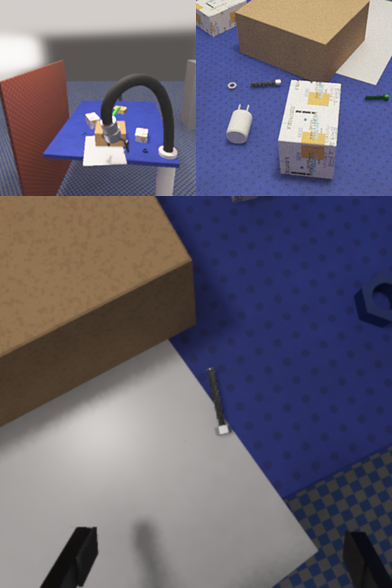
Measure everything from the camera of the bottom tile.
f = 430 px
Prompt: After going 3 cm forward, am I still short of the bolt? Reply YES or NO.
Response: YES

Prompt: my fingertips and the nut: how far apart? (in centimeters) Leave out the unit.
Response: 17.2

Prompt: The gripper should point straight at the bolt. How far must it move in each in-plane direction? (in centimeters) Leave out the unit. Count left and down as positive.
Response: (+0.2, -3.8)

